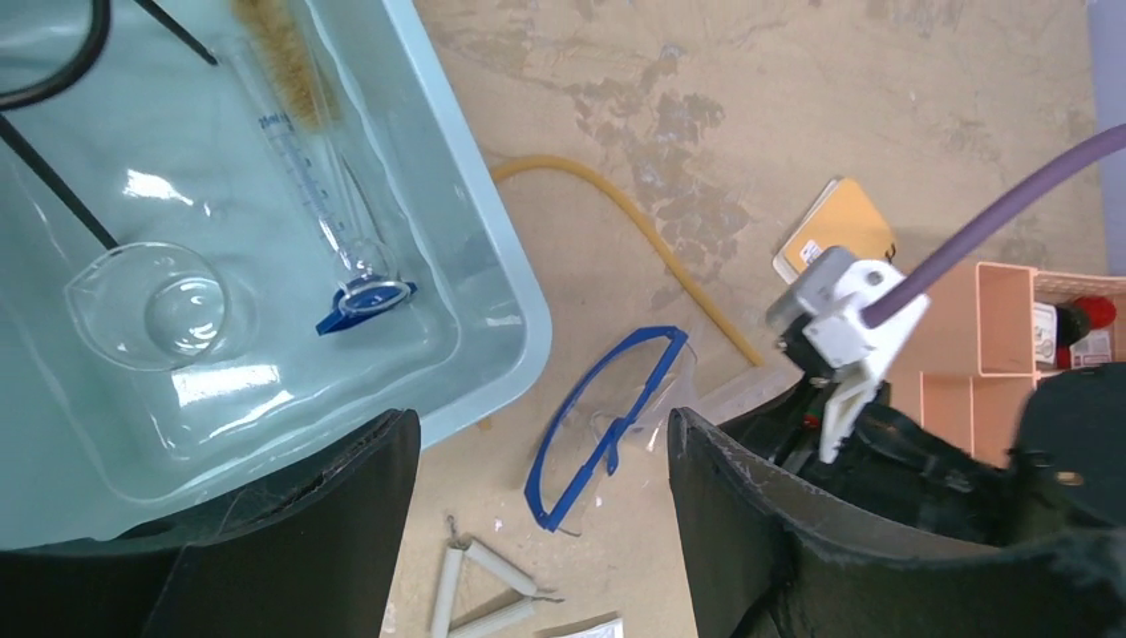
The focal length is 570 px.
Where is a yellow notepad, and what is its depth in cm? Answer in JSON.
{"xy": [842, 222], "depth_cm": 47.3}
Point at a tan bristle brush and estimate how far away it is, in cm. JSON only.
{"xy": [279, 53], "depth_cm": 32.0}
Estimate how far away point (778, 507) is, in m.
0.083
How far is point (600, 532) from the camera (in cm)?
39.2
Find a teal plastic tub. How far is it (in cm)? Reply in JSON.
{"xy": [126, 441], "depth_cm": 28.5}
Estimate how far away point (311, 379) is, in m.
0.327
